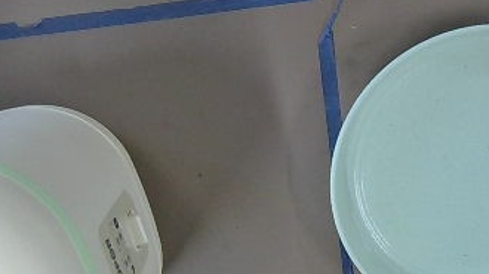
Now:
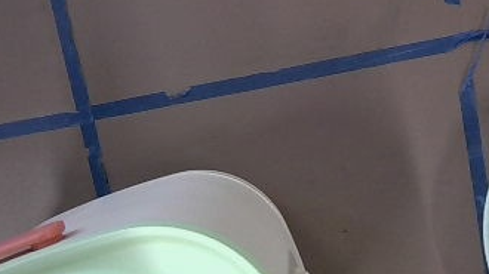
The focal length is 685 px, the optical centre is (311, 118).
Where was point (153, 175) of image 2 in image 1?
[3, 108]
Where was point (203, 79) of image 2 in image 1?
[56, 12]
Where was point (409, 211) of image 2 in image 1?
[264, 158]
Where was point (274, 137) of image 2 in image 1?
[129, 76]
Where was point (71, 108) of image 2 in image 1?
out of view
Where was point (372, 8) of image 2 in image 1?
out of view
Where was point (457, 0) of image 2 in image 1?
out of view
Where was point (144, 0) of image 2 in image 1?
out of view
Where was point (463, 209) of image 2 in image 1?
[317, 160]
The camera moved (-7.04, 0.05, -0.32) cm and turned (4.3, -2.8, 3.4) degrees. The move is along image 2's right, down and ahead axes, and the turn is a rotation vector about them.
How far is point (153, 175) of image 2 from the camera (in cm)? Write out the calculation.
Match in image 1: (3, 108)
Lens distortion: small
Without the rotation = (3, 108) rotated by (-4.3, 2.8, -3.4) degrees = (43, 176)
Disparity in x = 43 - 153 = -110 px
Pixels from centre = 43 - 311 = -268 px
Depth = (focal length * move right - pixels from centre * move ahead) / disparity = (685 * (-7.04) - (-268) * (-0.32)) / (-110) = (-4822.4 - 85.76) / (-110) = -4908.16 / (-110) = 44.6 cm
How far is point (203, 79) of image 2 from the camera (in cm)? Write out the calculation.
Match in image 1: (56, 12)
Lens distortion: small
Without the rotation = (56, 12) rotated by (-4.3, 2.8, -3.4) degrees = (91, 79)
Disparity in x = 91 - 203 = -112 px
Pixels from centre = 91 - 311 = -220 px
Depth = (focal length * move right - pixels from centre * move ahead) / disparity = (685 * (-7.04) - (-220) * (-0.32)) / (-112) = (-4822.4 - 70.4) / (-112) = -4892.8 / (-112) = 43.7 cm
